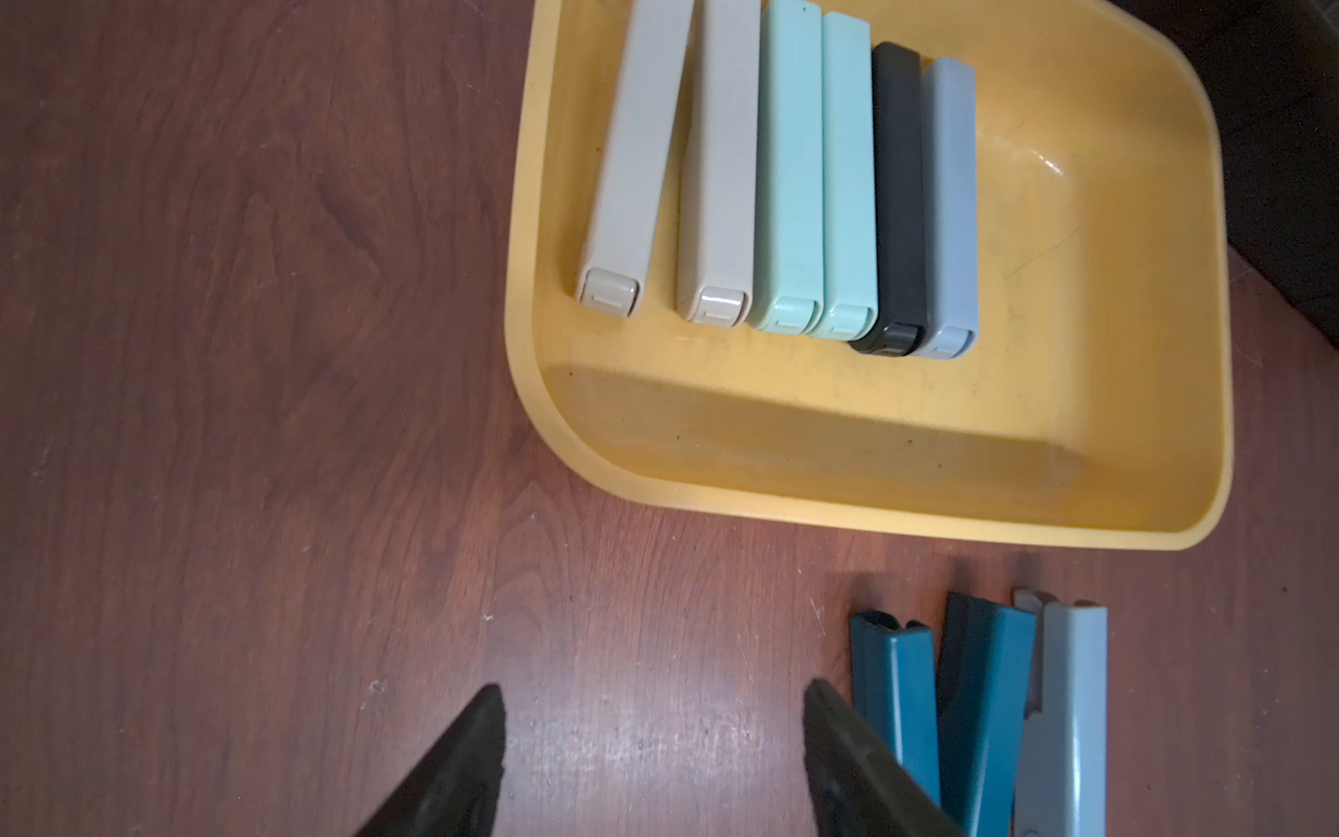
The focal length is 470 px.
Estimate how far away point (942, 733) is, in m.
0.244
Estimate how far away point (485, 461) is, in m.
0.197
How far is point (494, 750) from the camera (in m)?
0.084
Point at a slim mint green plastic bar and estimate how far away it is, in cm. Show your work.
Position in the image: (788, 239)
Opposite edges: (758, 165), (822, 168)
Apparent size = √((822 - 758)² + (168 - 165)²) = 64 px
True size ≈ 3.0 cm
Distance = focal length × true size / apparent size = 470 × 3.0 / 64 = 22.0 cm
